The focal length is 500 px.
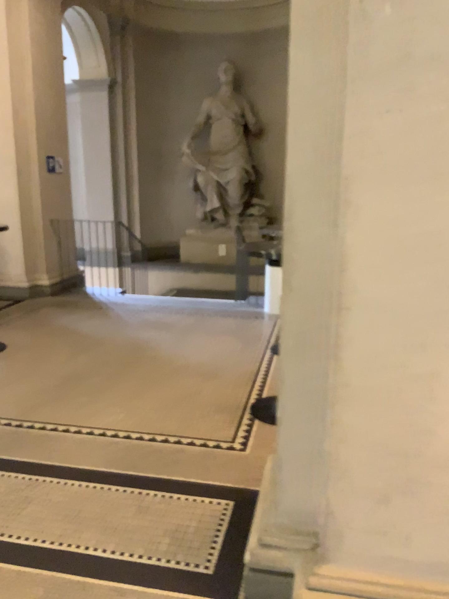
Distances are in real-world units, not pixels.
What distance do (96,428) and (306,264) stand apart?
6.80 feet

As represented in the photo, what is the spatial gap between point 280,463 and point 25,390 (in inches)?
98.9

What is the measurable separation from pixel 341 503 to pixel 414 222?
0.89 metres

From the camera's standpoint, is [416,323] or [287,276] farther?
[287,276]

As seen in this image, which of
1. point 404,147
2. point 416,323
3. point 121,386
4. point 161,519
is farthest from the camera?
point 121,386

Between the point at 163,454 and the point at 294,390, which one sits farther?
the point at 163,454

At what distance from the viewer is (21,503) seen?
7.93 ft

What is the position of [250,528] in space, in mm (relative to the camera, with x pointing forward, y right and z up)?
(1989, 98, -911)

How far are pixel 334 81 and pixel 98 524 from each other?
2025mm

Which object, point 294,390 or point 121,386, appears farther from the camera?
point 121,386

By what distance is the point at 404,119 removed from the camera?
131 centimetres

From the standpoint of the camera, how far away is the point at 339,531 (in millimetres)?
1600

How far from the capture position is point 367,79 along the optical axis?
130 centimetres

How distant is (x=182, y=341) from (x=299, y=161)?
3.43m

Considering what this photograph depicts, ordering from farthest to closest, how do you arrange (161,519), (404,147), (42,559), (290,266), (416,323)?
(161,519) > (42,559) > (290,266) > (416,323) > (404,147)

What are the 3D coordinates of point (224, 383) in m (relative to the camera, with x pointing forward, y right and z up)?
(3.82, -0.01, -0.65)

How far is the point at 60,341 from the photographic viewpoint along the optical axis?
189 inches

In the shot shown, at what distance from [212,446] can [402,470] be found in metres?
1.56

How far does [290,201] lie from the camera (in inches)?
63.5

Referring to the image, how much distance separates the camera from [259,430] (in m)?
3.05

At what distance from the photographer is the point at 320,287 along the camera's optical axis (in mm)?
1626

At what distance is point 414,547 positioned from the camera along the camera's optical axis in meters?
1.57

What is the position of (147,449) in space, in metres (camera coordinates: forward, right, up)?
(2.89, -0.45, -0.87)
